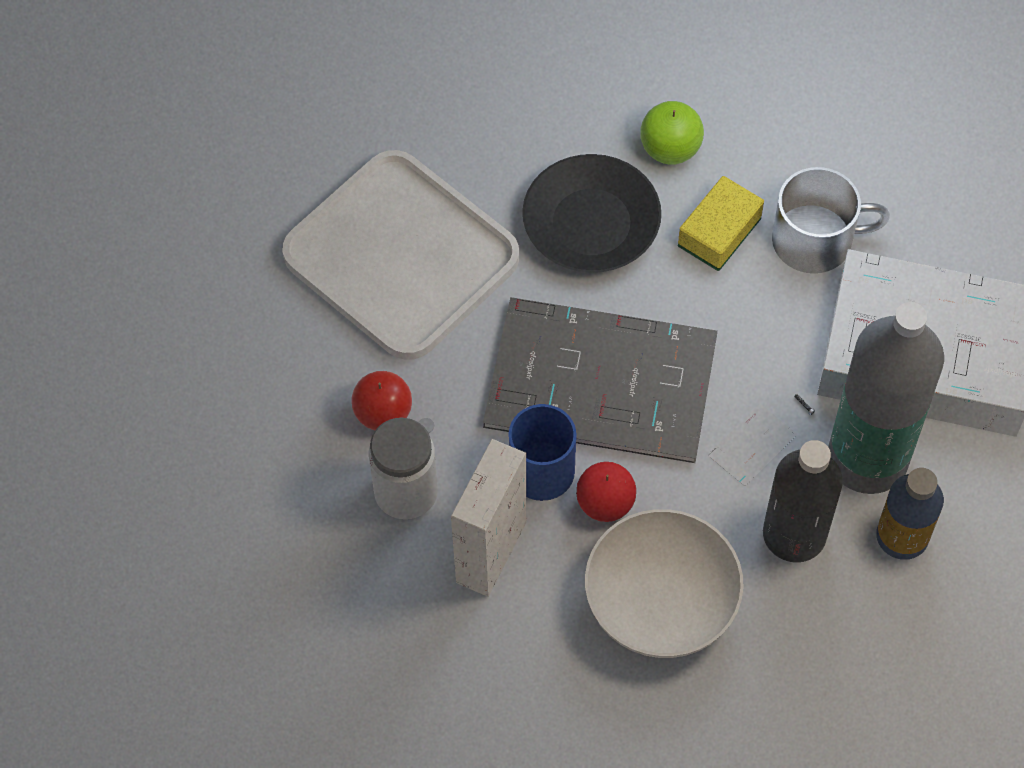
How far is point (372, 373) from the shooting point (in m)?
2.407

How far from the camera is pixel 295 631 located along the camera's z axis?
232.6cm

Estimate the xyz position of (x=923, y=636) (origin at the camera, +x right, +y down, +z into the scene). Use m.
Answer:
(0.425, 0.261, 2.318)

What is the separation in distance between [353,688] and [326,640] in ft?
0.197

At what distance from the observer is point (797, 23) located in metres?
2.678

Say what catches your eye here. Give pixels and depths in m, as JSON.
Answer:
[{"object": "tray", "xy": [401, 254], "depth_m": 2.531}]

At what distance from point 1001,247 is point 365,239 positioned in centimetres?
71.9

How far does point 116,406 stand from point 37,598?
23.4 cm

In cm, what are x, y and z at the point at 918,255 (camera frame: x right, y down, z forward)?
(45.8, -14.5, 252.8)

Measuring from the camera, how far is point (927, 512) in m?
2.268

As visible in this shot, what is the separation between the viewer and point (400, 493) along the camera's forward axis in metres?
2.319

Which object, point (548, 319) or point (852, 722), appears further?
point (548, 319)

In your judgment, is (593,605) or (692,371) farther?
(692,371)

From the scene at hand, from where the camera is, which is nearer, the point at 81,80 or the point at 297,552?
the point at 297,552

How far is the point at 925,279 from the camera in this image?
2.443 m

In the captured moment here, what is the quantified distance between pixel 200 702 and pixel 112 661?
0.104 meters

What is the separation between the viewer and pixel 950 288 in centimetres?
243.8

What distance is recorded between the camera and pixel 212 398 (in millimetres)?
2452
